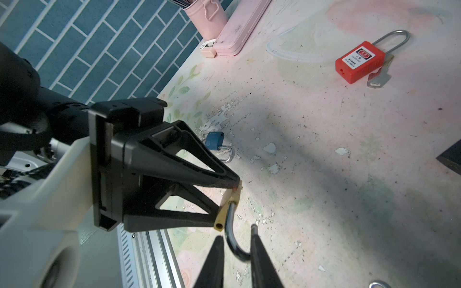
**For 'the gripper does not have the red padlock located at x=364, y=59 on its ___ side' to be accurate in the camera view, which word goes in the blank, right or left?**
left

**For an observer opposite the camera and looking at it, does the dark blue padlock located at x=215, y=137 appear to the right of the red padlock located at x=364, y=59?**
yes

